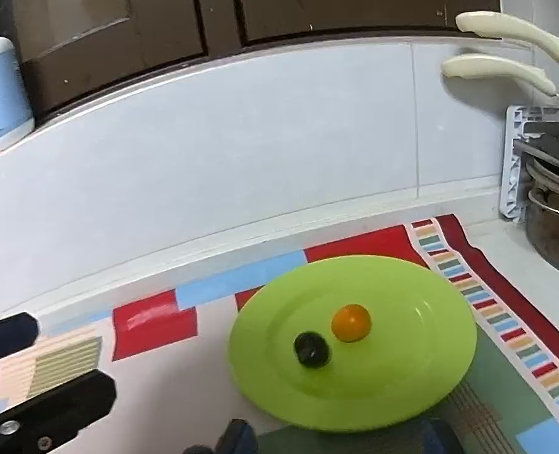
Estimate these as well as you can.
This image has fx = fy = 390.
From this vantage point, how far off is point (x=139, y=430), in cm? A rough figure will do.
29 cm.
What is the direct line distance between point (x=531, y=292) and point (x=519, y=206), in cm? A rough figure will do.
17 cm.
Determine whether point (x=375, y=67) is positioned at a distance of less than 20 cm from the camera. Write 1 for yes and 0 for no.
0
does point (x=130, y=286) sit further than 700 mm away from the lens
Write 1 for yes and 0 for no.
0
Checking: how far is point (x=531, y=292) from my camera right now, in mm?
346 mm.
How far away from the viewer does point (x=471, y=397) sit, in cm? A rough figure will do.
25 cm.
